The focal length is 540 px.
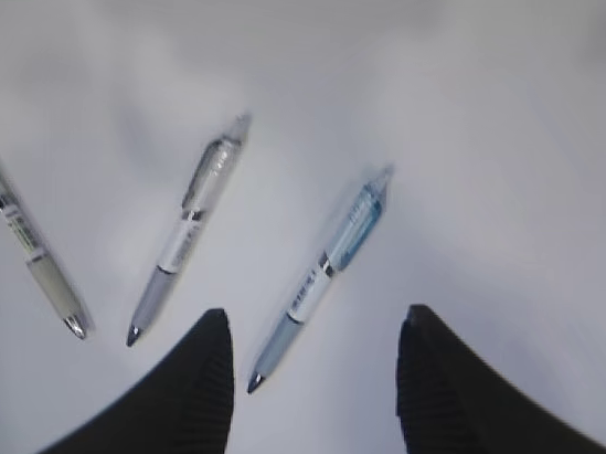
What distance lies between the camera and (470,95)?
0.265 meters

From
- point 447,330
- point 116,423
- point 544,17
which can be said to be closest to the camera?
point 116,423

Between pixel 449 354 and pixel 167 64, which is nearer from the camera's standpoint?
pixel 449 354

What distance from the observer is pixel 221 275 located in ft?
1.013

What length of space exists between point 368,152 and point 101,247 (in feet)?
0.536

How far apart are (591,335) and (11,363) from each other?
1.105 feet

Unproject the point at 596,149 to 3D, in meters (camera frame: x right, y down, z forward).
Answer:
(0.142, -0.037, 0.260)

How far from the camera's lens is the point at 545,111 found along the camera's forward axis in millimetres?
260

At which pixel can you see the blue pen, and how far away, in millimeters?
(327, 268), 287 millimeters

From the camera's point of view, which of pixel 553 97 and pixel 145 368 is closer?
pixel 553 97

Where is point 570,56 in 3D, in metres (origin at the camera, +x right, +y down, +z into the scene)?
(0.127, -0.081, 0.254)

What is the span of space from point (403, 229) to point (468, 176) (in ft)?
0.141

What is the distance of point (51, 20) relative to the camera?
0.975 ft

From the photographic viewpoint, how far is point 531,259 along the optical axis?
27.6 centimetres

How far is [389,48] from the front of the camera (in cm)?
26.8

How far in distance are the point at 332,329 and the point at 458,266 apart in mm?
77

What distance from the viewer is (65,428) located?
0.350m

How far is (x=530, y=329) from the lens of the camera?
28.4 centimetres
